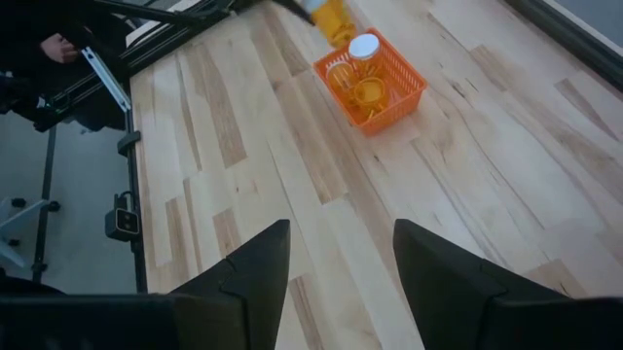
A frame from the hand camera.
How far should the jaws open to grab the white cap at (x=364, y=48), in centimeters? 4.5 centimeters.
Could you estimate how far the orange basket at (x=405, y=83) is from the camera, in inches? 18.6 inches.
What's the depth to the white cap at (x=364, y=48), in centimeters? 46.3 centimeters.
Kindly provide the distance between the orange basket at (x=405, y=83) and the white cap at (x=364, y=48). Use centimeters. 8.0 centimeters.
